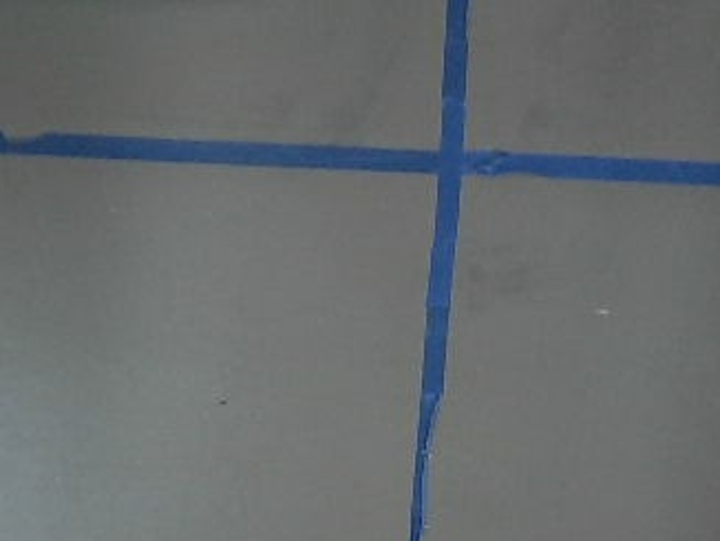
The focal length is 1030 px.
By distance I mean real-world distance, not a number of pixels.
Question: What is the direct line distance between point column 191, row 76 and point column 500, row 367?
Answer: 0.185 m

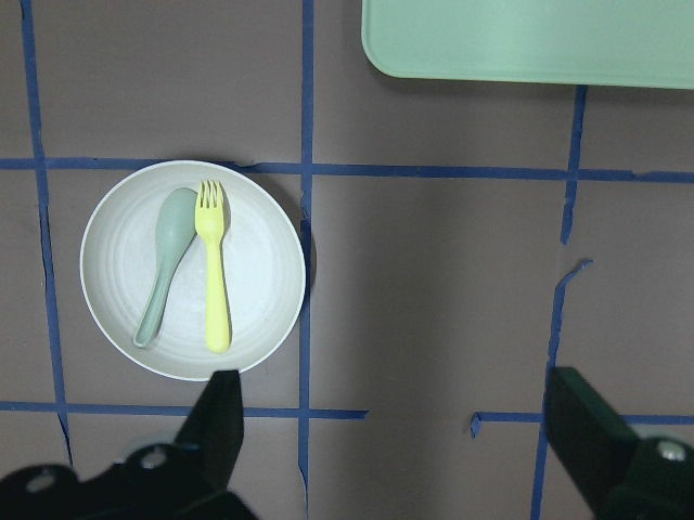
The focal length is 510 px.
Question: What is the direct line distance between point column 508, row 196 and point column 180, row 453?
Answer: 0.405 m

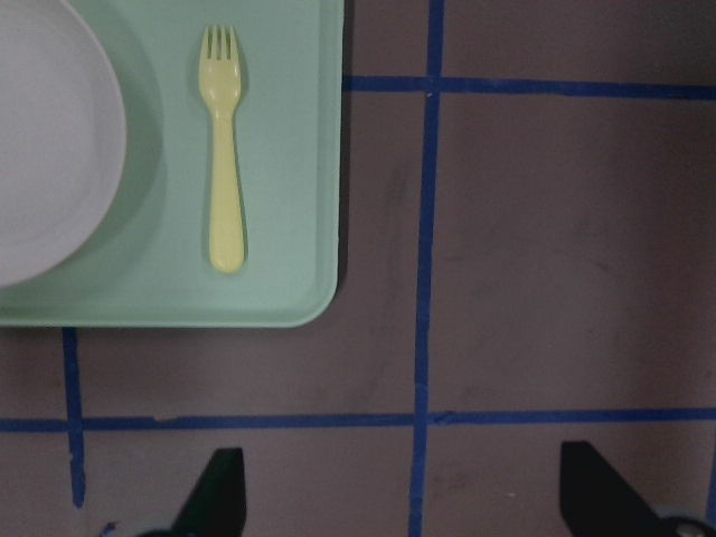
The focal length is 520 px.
Question: What is the direct line distance between point column 119, row 126 and point column 376, row 461?
Answer: 0.285 m

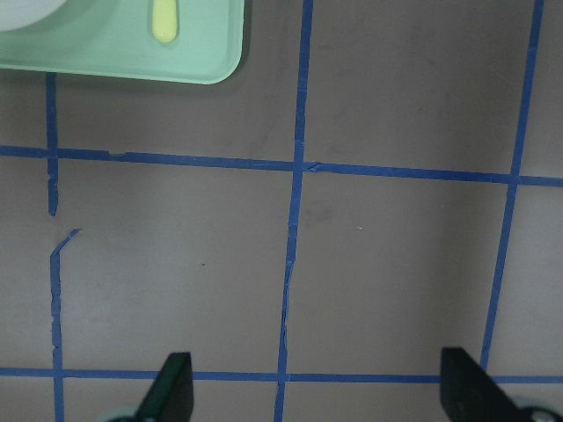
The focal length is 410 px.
Question: What is the direct line distance between point column 434, row 367 and point column 373, row 42?
Answer: 0.367 m

